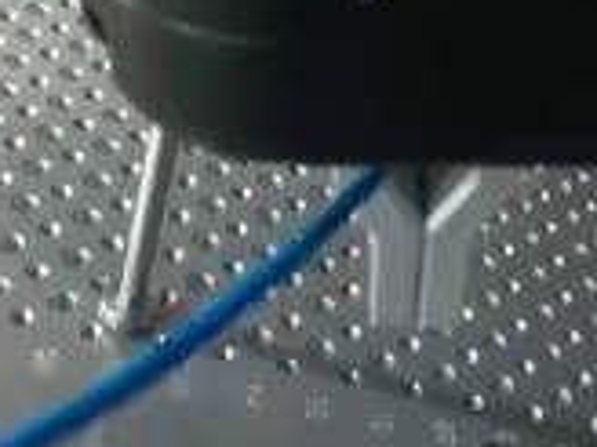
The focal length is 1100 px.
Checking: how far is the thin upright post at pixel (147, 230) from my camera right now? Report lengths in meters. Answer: Roughly 0.313 meters.
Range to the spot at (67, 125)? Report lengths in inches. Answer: Roughly 15.7 inches.
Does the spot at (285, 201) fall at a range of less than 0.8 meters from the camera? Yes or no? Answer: Yes.
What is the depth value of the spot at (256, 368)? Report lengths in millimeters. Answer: Roughly 331 millimeters.
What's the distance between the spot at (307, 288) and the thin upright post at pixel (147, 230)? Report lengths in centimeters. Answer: Roughly 7.1 centimeters.
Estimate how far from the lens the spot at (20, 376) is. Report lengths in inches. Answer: Roughly 12.1 inches.
